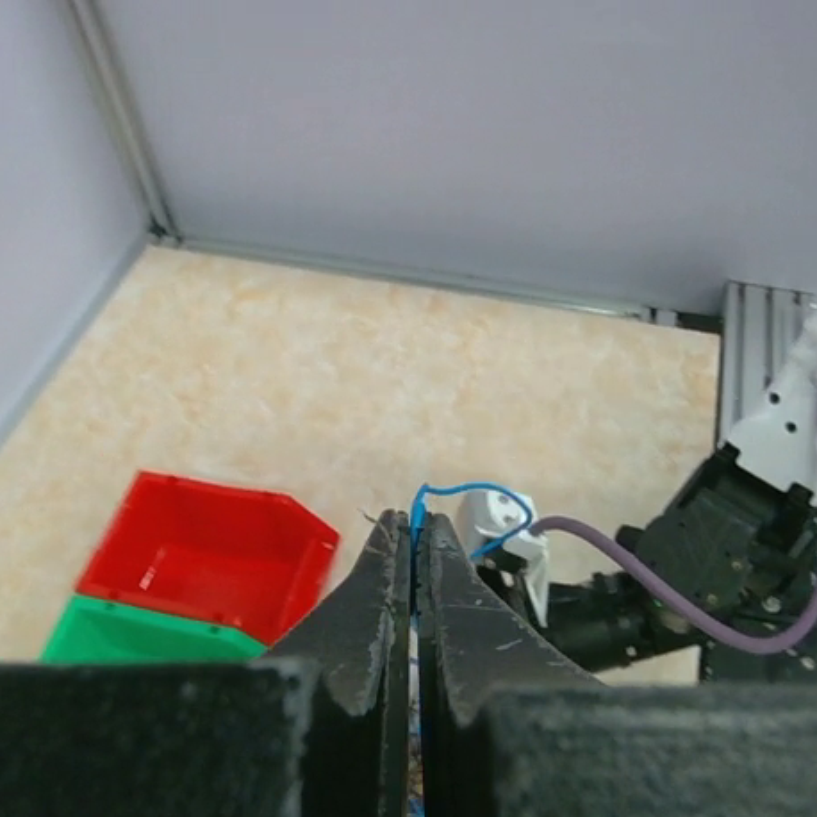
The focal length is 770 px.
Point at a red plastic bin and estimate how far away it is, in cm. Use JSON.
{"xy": [216, 552], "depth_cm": 70.8}
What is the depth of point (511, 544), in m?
0.424
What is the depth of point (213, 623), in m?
0.582
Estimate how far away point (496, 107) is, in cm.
79.3
